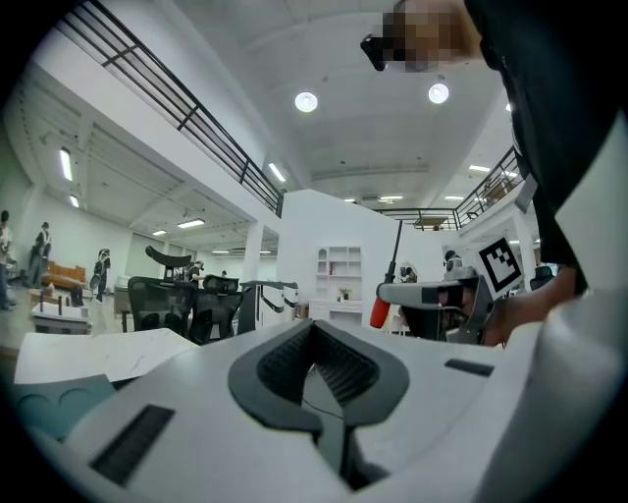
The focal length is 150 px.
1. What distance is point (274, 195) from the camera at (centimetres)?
422.2 centimetres
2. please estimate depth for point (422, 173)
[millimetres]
5466 millimetres
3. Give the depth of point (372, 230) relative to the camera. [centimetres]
336.7 centimetres
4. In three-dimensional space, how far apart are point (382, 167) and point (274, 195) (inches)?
191.9 inches
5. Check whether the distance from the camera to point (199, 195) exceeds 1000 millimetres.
Yes
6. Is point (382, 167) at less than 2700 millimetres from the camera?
No
